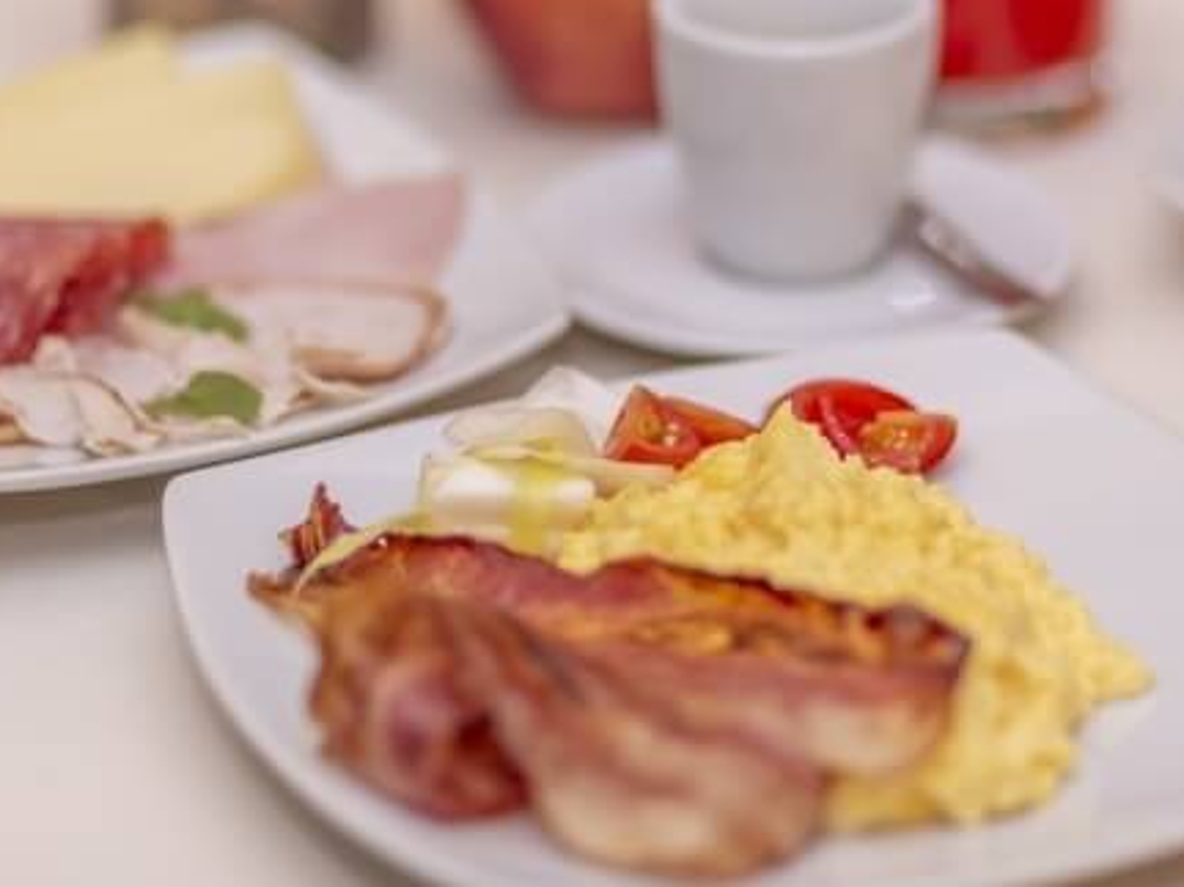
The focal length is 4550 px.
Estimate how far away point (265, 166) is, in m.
1.05
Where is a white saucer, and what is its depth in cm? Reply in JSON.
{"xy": [751, 317], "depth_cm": 101.0}
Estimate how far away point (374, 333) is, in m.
0.96
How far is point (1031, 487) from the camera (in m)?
0.91
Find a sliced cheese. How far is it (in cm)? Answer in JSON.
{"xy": [50, 144], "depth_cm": 105.2}
